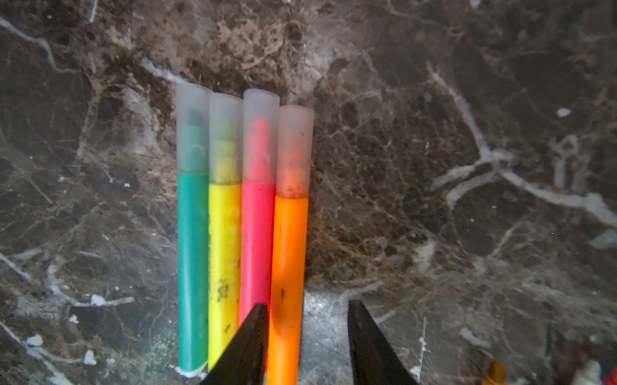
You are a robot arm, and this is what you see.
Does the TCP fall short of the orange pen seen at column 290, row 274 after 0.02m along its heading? No
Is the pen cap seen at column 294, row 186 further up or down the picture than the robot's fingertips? Up
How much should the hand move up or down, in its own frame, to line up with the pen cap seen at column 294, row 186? Up by 0.048m
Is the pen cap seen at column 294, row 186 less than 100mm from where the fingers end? Yes
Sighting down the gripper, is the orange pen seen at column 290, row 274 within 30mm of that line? Yes
